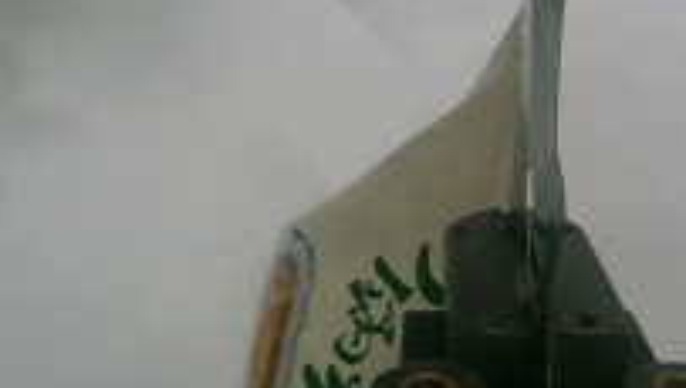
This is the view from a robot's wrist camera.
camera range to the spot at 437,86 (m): 0.268
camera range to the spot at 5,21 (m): 0.329
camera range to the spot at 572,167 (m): 0.239
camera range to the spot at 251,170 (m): 0.266
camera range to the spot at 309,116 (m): 0.273
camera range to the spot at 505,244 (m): 0.104
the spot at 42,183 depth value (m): 0.282
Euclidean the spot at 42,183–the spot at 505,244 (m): 0.221
